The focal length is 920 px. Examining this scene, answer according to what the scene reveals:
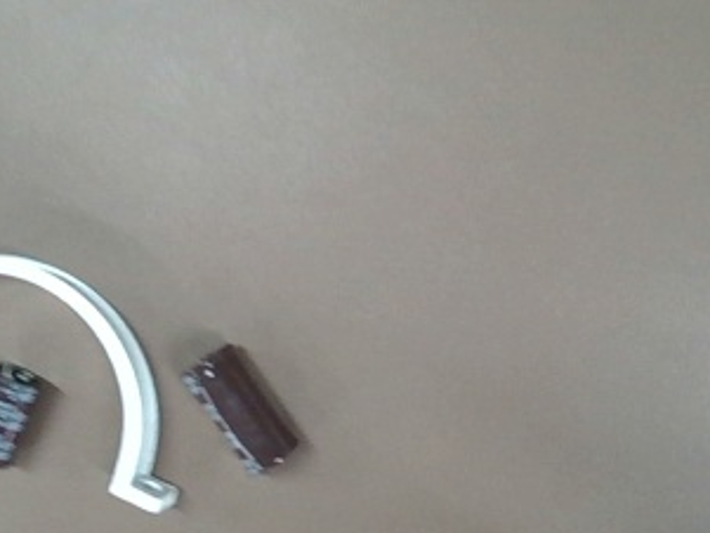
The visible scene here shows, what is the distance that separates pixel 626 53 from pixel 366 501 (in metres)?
0.254

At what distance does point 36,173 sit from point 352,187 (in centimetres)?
16.0

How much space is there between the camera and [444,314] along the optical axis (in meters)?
0.454

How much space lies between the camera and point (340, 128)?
1.491ft

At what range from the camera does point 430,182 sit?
452 millimetres

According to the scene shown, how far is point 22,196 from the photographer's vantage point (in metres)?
0.467

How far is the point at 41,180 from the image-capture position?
18.35 inches

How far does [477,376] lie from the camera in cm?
45.4

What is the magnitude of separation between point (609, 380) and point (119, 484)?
0.810ft

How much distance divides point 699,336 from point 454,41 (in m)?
0.187

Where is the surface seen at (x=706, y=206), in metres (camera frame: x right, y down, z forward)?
(0.170, -0.029, 0.443)

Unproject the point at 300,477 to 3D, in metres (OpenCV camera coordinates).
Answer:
(-0.028, 0.108, 0.462)

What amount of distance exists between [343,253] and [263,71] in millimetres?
97

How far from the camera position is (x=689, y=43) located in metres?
0.441

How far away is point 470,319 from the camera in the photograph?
0.453 metres

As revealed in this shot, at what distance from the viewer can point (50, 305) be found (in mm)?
468

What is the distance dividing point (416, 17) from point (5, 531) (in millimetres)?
338

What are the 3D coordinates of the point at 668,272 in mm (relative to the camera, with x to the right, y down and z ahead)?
(153, 3, 445)
